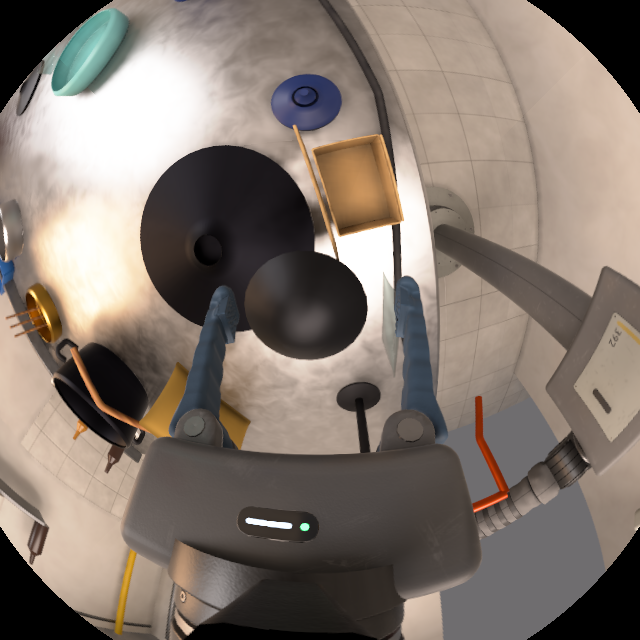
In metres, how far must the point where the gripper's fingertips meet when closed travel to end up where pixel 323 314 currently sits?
0.021

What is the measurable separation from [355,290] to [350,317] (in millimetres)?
25

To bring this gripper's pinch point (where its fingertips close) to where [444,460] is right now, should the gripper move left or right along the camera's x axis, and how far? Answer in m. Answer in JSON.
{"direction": "right", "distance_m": 0.037}

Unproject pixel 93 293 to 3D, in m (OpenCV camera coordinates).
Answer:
(-0.664, -0.078, 0.435)

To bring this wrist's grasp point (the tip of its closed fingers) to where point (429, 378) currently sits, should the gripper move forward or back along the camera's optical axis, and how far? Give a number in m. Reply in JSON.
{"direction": "back", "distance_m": 0.090}

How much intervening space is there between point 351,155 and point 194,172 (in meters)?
0.270

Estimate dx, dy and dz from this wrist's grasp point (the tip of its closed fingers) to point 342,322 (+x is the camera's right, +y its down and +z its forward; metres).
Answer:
(0.024, 0.020, 0.026)

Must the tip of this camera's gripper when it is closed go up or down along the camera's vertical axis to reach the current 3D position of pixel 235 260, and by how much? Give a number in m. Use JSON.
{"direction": "up", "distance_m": 0.087}

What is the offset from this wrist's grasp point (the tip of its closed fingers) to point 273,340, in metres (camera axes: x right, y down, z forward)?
(-0.040, 0.037, 0.040)

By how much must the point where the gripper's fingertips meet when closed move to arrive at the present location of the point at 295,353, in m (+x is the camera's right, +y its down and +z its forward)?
(-0.020, 0.051, 0.050)

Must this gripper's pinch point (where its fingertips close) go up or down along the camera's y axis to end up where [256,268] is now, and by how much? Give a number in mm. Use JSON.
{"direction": "up", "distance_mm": 74}

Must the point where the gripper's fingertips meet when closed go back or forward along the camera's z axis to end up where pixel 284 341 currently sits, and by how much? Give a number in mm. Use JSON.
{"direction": "forward", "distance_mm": 31}

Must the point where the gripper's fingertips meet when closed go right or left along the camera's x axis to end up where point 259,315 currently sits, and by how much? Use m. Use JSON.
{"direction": "left", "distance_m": 0.051}

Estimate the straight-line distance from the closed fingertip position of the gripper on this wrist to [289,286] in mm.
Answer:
25

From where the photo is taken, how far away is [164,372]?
1.882ft

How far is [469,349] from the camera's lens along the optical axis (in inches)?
62.03

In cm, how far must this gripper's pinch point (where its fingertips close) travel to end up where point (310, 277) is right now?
2.0

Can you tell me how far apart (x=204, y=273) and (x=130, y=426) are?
1.977 feet

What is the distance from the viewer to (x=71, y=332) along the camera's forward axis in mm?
519

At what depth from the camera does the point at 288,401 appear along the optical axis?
1.985 ft
